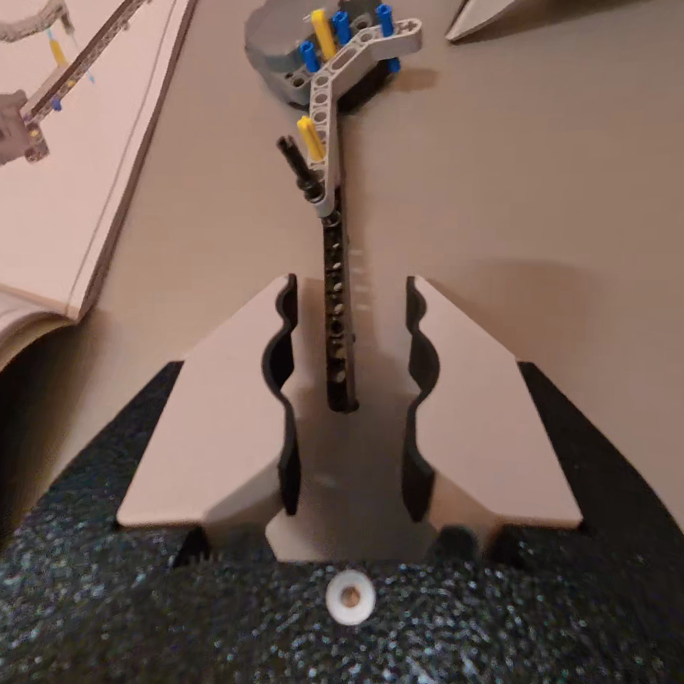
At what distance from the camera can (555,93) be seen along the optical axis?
0.163m

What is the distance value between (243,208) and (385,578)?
5.97 inches

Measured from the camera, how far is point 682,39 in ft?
0.530

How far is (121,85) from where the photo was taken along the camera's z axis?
17.2 centimetres

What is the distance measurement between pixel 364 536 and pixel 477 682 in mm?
119

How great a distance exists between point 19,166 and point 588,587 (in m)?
0.234

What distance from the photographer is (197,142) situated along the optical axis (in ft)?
0.563

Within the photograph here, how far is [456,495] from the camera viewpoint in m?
0.068

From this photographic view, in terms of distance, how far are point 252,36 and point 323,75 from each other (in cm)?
3.4

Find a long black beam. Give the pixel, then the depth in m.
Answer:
(338, 309), 0.134 m

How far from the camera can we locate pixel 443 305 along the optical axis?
0.114 meters

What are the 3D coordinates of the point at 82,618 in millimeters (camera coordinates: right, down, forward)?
(-33, 35, 54)

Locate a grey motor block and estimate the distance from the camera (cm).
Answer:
[295, 19], 14.3 cm

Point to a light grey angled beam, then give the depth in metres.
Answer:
[326, 86], 0.139 metres

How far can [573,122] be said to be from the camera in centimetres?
16.2

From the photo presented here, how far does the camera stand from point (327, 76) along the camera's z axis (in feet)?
0.458

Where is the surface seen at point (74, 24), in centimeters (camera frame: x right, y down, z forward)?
(-11.9, -14.2, 17.6)

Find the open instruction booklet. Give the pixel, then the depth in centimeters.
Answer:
(31, 76), 17.5 centimeters
